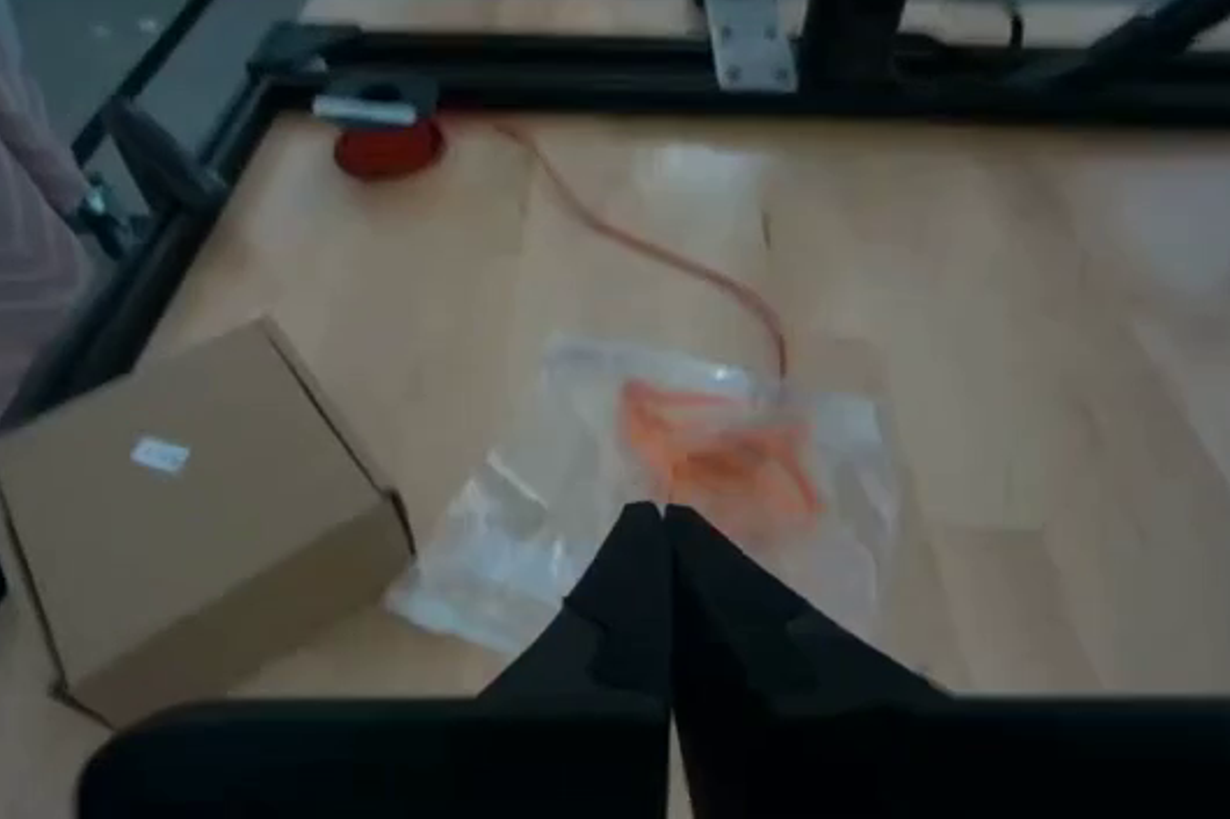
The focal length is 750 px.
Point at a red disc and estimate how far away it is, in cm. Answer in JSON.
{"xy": [379, 154], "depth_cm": 42.1}
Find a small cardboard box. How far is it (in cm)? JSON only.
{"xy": [200, 530], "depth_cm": 22.7}
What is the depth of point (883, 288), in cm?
37.3
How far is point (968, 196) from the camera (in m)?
0.422
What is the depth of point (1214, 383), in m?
0.335
